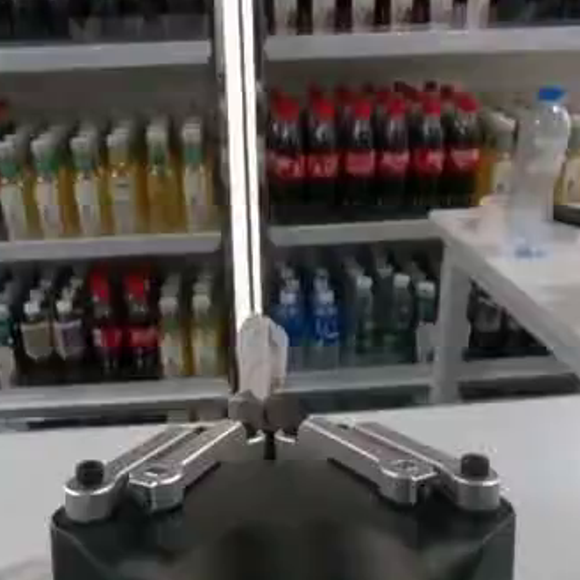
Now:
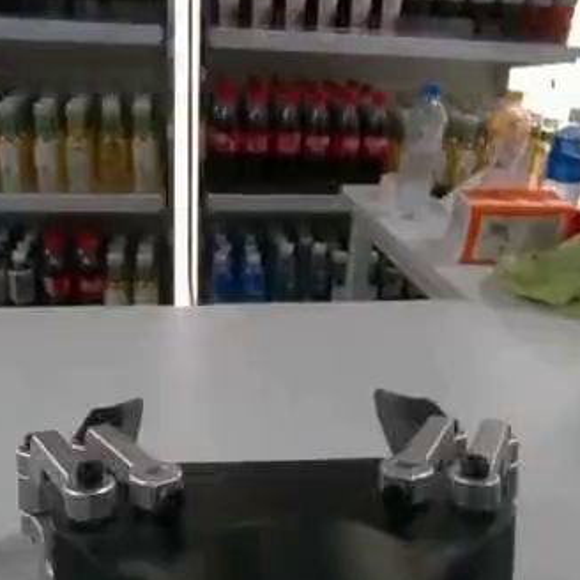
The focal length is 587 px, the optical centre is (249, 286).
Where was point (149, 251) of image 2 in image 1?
[206, 293]
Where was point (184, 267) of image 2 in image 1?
[247, 311]
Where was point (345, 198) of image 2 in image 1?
[434, 226]
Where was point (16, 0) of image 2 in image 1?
[47, 26]
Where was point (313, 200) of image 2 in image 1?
[393, 227]
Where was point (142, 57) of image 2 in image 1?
[191, 76]
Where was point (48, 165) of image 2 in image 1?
[90, 204]
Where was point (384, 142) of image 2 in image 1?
[475, 154]
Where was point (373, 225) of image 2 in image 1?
[482, 267]
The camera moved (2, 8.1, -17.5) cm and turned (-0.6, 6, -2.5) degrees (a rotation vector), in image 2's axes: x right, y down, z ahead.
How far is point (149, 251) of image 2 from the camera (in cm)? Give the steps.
Match in image 1: (206, 293)
Lens distortion: small
Without the rotation = (206, 293) rotated by (0.6, -6, 2.5) degrees = (143, 284)
Parallax in y = 284 - 251 = 33 px
Pixels from centre = 284 - 286 = -2 px
Depth = (focal length * move down - pixels from centre * move ahead) / parallax = (587 * 8.1 - (-2) * (-17.5)) / 33 = (4754.7 - 35) / 33 = 4719.7 / 33 = 143.0 cm
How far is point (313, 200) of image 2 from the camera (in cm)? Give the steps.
Match in image 1: (393, 227)
Lens distortion: small
Without the rotation = (393, 227) rotated by (0.6, -6, 2.5) degrees = (332, 227)
Parallax in y = 227 - 200 = 27 px
Pixels from centre = 227 - 286 = -59 px
Depth = (focal length * move down - pixels from centre * move ahead) / parallax = (587 * 8.1 - (-59) * (-17.5)) / 27 = (4754.7 - 1032.5) / 27 = 3722.2 / 27 = 137.9 cm
